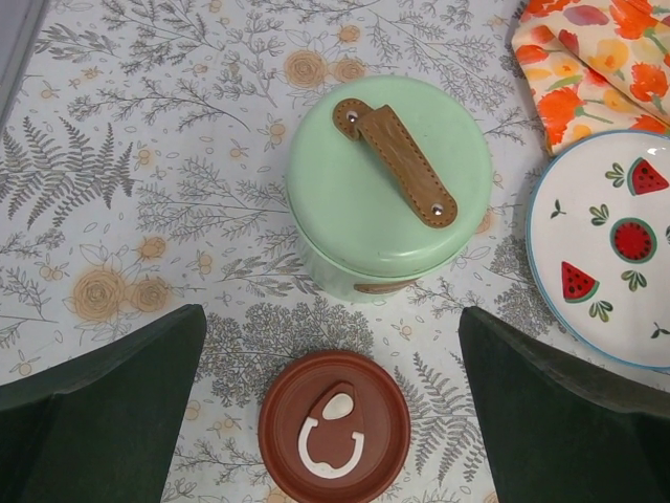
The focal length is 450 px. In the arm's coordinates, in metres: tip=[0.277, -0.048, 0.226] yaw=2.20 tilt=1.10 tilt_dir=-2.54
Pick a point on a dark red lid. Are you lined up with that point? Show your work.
Dark red lid: pixel (335, 419)
Spot straight below the gripper: (321, 341)
Gap right in the picture ≈ 0.011 m
Gap up in the picture ≈ -0.058 m
Picture right, in the arm's axes = (cos(yaw), sin(yaw)) = (cos(2.20), sin(2.20)) = (-0.589, 0.808)
Picture up, in the arm's axes = (-sin(yaw), cos(yaw)) = (-0.808, -0.589)
Move = gap right × picture right + gap up × picture up = 0.011 × (-0.589, 0.808) + (-0.058) × (-0.808, -0.589) = (0.040, 0.043) m
Goal = tip + move = (0.277, -0.048) + (0.040, 0.043) = (0.317, -0.005) m
Length of the move = √(0.040² + 0.043²) = 0.059 m
Lined up (within 0.02 m)? 0.059 ≥ 0.02, so no
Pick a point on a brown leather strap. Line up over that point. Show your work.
Brown leather strap: pixel (369, 125)
Spot straight below the gripper: (321, 341)
Gap right in the picture ≈ 0.018 m
Gap up in the picture ≈ 0.091 m
Picture right, in the arm's axes = (cos(yaw), sin(yaw)) = (cos(2.20), sin(2.20)) = (-0.589, 0.808)
Picture up, in the arm's axes = (-sin(yaw), cos(yaw)) = (-0.808, -0.589)
Move = gap right × picture right + gap up × picture up = 0.018 × (-0.589, 0.808) + 0.091 × (-0.808, -0.589) = (-0.084, -0.039) m
Goal = tip + move = (0.277, -0.048) + (-0.084, -0.039) = (0.193, -0.087) m
Length of the move = √((-0.084)² + (-0.039)²) = 0.093 m
Already lined up (within 0.02 m)? 0.093 ≥ 0.02, so no
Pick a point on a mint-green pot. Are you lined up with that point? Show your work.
Mint-green pot: pixel (372, 248)
Spot straight below the gripper: (321, 341)
Gap right in the picture ≈ 0.021 m
Gap up in the picture ≈ 0.036 m
Picture right, in the arm's axes = (cos(yaw), sin(yaw)) = (cos(2.20), sin(2.20)) = (-0.589, 0.808)
Picture up, in the arm's axes = (-sin(yaw), cos(yaw)) = (-0.808, -0.589)
Move = gap right × picture right + gap up × picture up = 0.021 × (-0.589, 0.808) + 0.036 × (-0.808, -0.589) = (-0.041, -0.004) m
Goal = tip + move = (0.277, -0.048) + (-0.041, -0.004) = (0.236, -0.052) m
Length of the move = √((-0.041)² + (-0.004)²) = 0.041 m
Lined up (within 0.02 m)? 0.041 ≥ 0.02, so no
